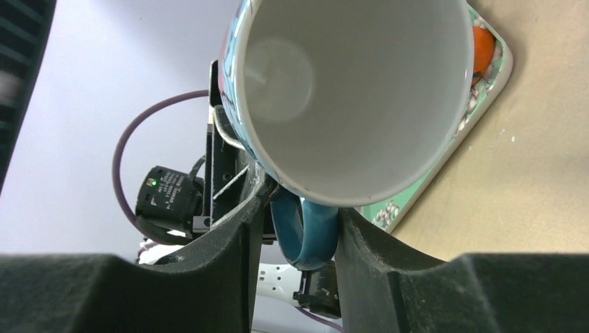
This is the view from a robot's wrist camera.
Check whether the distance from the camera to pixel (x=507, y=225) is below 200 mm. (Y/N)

N

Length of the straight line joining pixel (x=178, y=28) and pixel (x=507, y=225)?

846 mm

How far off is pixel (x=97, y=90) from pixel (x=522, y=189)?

925 mm

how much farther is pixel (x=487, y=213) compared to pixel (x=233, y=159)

121 mm

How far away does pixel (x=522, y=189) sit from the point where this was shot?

295 mm

